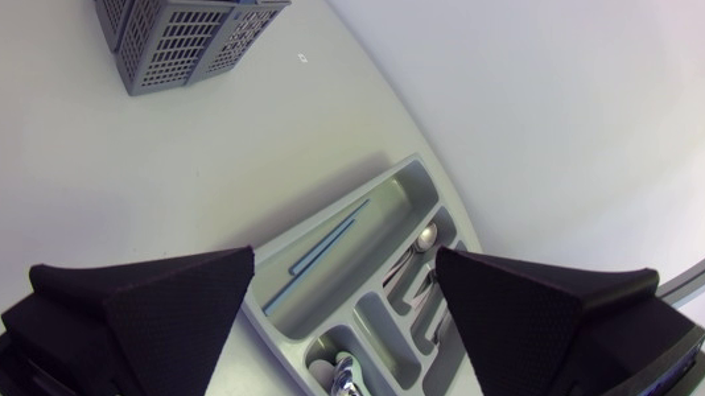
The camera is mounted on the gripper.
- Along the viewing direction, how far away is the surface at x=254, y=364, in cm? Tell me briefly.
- 21.6 cm.
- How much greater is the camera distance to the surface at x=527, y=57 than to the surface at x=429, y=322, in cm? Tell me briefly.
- Around 13.8 cm, I think.
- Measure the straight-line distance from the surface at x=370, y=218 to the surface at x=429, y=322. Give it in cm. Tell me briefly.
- approx 16.8 cm
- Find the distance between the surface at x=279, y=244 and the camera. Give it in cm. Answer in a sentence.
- I'd say 24.2 cm.
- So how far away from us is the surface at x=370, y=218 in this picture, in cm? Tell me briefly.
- Somewhere near 41.0 cm.
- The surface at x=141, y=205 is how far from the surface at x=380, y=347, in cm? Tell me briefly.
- Just about 28.0 cm.
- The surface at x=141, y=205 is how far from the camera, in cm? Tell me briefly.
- 19.9 cm from the camera.
